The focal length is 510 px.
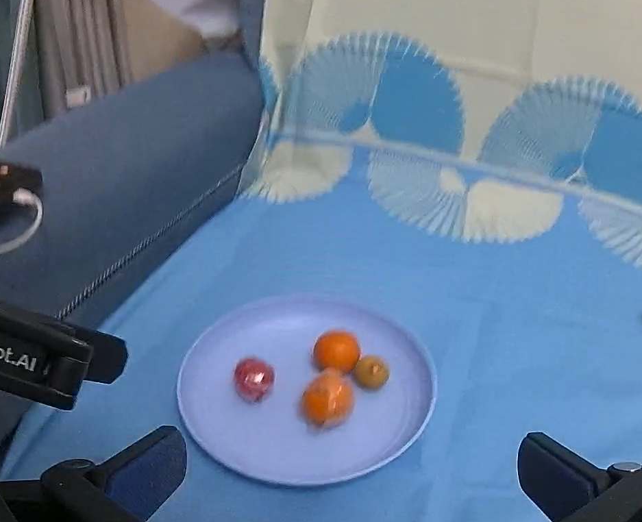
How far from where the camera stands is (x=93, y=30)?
37.58 inches

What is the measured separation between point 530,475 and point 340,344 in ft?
0.984

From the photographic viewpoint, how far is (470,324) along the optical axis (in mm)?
475

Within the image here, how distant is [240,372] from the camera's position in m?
0.388

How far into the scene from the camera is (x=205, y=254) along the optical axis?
1.866ft

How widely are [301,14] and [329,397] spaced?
0.585 m

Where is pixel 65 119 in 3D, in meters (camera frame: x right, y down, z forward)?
(-0.300, -0.171, 0.534)

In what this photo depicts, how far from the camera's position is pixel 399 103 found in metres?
0.699

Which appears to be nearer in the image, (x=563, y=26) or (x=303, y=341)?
(x=303, y=341)

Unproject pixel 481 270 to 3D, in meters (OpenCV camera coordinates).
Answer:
(0.175, 0.009, 0.543)

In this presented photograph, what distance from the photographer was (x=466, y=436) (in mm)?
360

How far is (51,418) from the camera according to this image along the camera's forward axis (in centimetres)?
36.4

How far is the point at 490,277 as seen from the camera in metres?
0.535

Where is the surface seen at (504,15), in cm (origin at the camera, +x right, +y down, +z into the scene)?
(24.2, -34.1, 61.1)

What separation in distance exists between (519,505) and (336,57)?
24.25 inches

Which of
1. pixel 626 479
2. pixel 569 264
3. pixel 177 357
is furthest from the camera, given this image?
pixel 569 264

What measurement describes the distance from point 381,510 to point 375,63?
587 mm

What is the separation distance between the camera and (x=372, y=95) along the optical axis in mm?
705

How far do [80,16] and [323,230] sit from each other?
762 millimetres

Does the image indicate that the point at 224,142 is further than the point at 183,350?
Yes

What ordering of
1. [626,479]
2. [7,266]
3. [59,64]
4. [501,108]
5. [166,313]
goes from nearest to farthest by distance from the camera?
[626,479], [7,266], [166,313], [501,108], [59,64]

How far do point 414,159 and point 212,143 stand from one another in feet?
0.925

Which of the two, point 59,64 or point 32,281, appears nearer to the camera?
point 32,281
